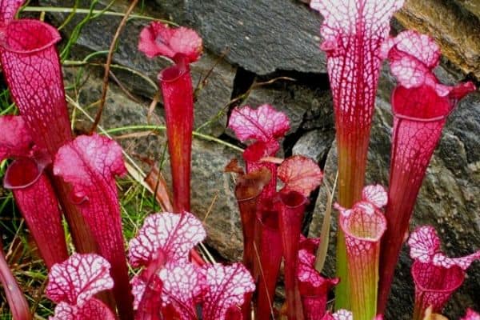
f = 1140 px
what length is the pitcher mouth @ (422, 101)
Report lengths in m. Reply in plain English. Judging from the image, the pitcher mouth @ (422, 101) is about 0.07 m long.
